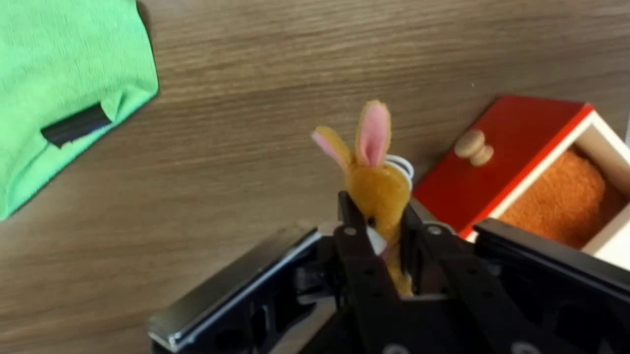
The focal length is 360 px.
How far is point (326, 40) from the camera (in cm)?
28.6
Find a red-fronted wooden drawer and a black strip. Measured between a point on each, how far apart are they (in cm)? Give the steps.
Red-fronted wooden drawer: at (516, 147), depth ≈ 25.1 cm
Black strip: at (77, 125), depth ≈ 27.6 cm
Offset across the image ≈ 32.2 cm
Depth offset = 27.6 - 25.1 = 2.5 cm
Distance = sqrt(offset across the image^2 + depth offset^2) = sqrt(32.2^2 + 2.5^2) = 32.3 cm
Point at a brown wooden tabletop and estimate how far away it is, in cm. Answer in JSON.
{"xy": [221, 191], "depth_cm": 31.8}
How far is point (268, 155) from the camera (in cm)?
31.2
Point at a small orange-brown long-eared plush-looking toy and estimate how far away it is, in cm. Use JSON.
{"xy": [377, 189], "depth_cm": 14.8}
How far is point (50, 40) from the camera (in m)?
0.258
